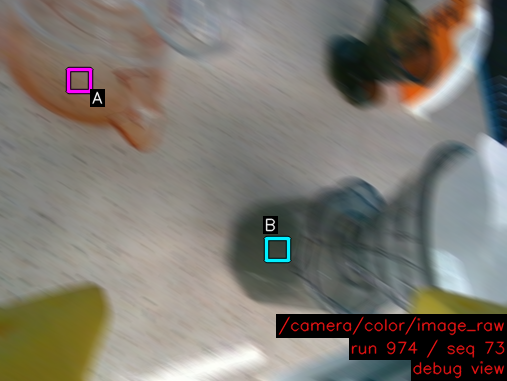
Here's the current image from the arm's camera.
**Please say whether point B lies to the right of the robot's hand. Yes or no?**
yes

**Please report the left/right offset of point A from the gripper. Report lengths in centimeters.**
13.3 cm to the left

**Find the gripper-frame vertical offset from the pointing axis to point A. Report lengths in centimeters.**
4.3 cm up

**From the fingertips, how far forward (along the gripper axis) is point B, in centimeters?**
10.0 cm

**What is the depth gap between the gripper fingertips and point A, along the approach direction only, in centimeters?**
16.8 cm

